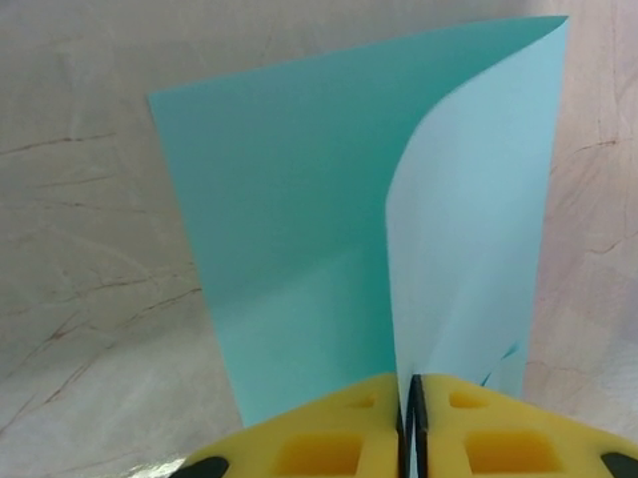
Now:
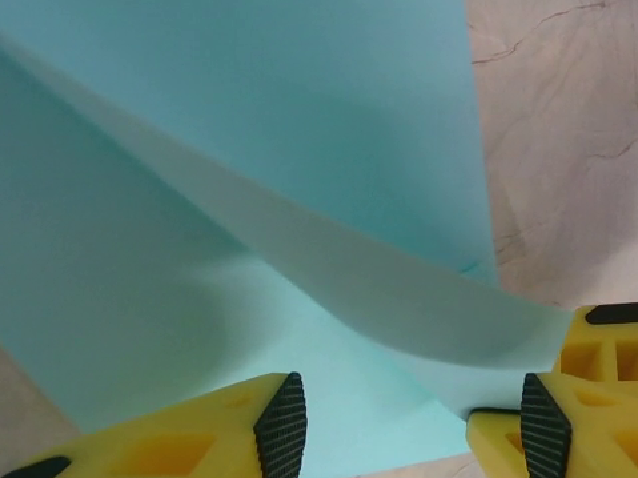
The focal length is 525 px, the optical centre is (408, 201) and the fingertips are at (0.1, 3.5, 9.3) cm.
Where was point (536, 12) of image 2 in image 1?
[571, 146]
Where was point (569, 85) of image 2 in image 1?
[582, 199]
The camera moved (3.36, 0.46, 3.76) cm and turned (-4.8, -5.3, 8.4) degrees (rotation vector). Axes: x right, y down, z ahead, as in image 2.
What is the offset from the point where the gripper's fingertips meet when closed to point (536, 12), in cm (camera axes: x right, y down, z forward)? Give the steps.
In image 1: (571, 146)
Lens distortion: small
With the camera's turn undone = (571, 146) rotated by (4.8, 5.3, -8.4) degrees = (615, 70)
Disparity in x = 615 - 536 = 79 px
Pixels from centre = 615 - 408 = 207 px
Depth = (focal length * move right - pixels from centre * move ahead) / disparity = (525 * 3.36 - 207 * 3.76) / 79 = (1764 - 778.32) / 79 = 985.68 / 79 = 12.5 cm
Right of the camera = (x - centre x) * depth / focal length = (536 - 408) * 12.5 / 525 = 3.0 cm
Down from the camera = (y - centre y) * depth / focal length = (12 - 201) * 12.5 / 525 = -4.5 cm
Offset = (right, down, depth) - fingertips = (3.0, -4.5, 12.5) - (0.1, 3.5, 9.3) = (2.9, -8.0, 3.2) cm
Between the fingers? no
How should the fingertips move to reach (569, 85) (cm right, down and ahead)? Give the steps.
In image 1: (582, 199)
Lens distortion: small
With the camera's turn undone = (582, 199) rotated by (4.8, 5.3, -8.4) degrees = (633, 124)
Disparity in x = 633 - 569 = 64 px
Pixels from centre = 633 - 408 = 225 px
Depth = (focal length * move right - pixels from centre * move ahead) / disparity = (525 * 3.36 - 225 * 3.76) / 64 = (1764 - 846) / 64 = 918 / 64 = 14.3 cm
Right of the camera = (x - centre x) * depth / focal length = (569 - 408) * 14.3 / 525 = 4.4 cm
Down from the camera = (y - centre y) * depth / focal length = (85 - 201) * 14.3 / 525 = -3.2 cm
Offset = (right, down, depth) - fingertips = (4.4, -3.2, 14.3) - (0.1, 3.5, 9.3) = (4.3, -6.7, 5.0) cm
Between the fingers? no
